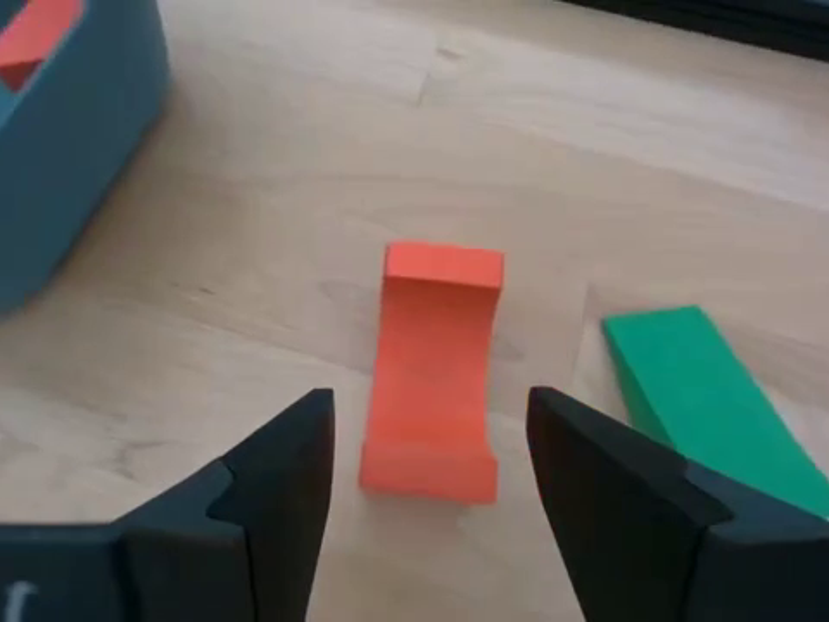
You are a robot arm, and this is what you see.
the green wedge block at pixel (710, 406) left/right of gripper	Right.
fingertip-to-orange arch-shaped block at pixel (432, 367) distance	3.5 centimeters.
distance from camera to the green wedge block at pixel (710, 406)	13.7 centimeters.
